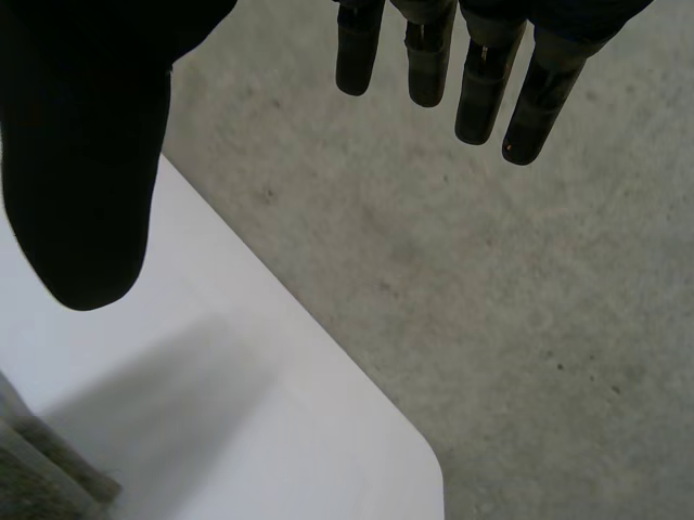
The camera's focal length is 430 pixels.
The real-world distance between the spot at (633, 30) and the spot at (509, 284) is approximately 318 millimeters.
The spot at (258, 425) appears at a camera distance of 373 millimeters.
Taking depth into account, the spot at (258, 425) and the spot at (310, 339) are 191 millimeters apart.
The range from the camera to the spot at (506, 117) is 511 millimeters.
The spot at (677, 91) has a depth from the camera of 474 millimeters.
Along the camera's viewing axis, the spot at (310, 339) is 557 millimeters out.
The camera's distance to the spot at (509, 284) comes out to 551 millimeters.
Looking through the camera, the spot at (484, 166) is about 528 millimeters away.
